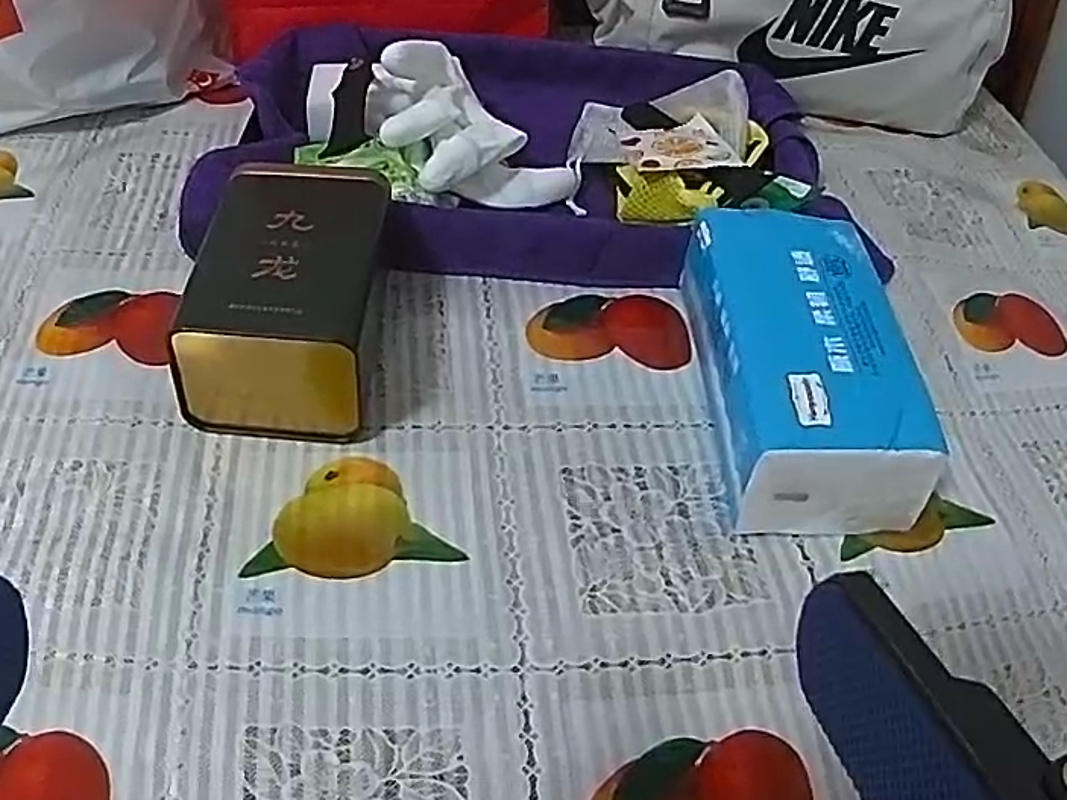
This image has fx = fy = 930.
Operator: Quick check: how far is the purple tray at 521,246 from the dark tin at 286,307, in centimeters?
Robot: Approximately 14.9 cm.
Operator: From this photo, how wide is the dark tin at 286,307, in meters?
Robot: Approximately 0.078 m.
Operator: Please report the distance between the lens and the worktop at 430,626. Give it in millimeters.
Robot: Approximately 336 mm.
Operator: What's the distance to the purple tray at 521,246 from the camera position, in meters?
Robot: Approximately 0.474 m.
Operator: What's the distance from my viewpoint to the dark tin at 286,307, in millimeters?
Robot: Approximately 375 mm.
